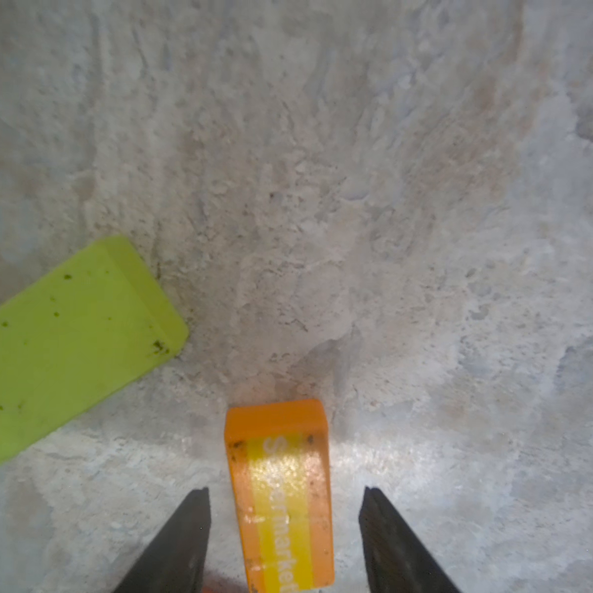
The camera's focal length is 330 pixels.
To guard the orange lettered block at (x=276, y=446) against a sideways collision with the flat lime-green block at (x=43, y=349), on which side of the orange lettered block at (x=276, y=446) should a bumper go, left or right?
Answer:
left
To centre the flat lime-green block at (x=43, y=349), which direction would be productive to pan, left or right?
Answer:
left
